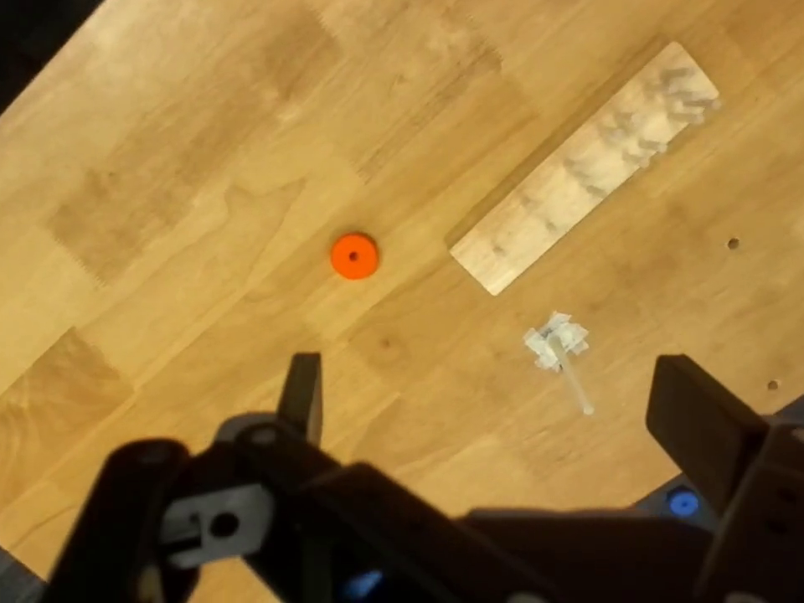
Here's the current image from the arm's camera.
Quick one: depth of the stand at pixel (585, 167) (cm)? 45.8 cm.
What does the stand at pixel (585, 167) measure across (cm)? 5.4 cm.
